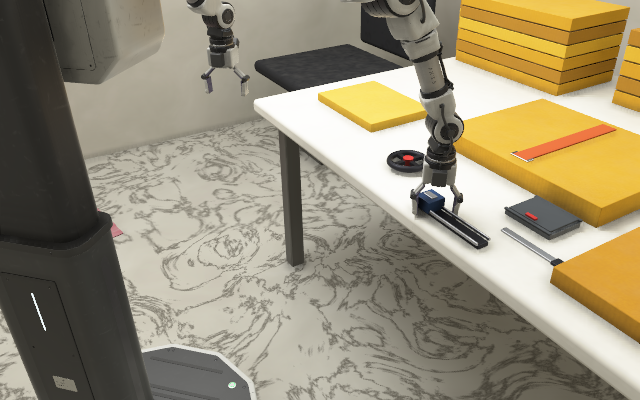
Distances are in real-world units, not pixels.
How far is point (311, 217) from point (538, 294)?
1.646 metres

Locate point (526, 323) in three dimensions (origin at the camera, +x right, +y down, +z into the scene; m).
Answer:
(0.746, 0.446, 2.005)

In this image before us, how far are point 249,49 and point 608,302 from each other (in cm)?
285.1

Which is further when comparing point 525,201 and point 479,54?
point 479,54

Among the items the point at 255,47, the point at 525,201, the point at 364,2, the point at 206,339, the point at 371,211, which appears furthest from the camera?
the point at 255,47

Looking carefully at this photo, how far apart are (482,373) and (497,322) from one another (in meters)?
0.260

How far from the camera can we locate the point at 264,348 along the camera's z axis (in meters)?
1.925

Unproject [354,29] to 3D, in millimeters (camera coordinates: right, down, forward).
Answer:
(233, -1151, 3748)

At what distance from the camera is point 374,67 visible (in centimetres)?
297.7

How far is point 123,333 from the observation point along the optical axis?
101.0 cm

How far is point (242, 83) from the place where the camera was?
1530 millimetres

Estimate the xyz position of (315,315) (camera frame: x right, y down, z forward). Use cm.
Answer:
(-1.7, 42.9, 206.2)

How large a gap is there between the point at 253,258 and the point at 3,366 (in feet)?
3.215

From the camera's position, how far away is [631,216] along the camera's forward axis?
128.6cm

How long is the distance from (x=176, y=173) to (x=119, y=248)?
703mm

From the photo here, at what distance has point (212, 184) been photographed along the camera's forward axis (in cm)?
293.3

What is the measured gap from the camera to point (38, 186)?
81.9 cm

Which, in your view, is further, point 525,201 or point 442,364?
point 442,364

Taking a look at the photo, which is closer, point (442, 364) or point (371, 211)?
point (442, 364)

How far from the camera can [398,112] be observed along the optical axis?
1775 millimetres

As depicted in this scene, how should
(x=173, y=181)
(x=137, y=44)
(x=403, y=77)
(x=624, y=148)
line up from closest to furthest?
(x=137, y=44) < (x=624, y=148) < (x=403, y=77) < (x=173, y=181)

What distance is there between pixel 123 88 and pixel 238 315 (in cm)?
171.9

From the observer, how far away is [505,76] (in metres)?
2.121
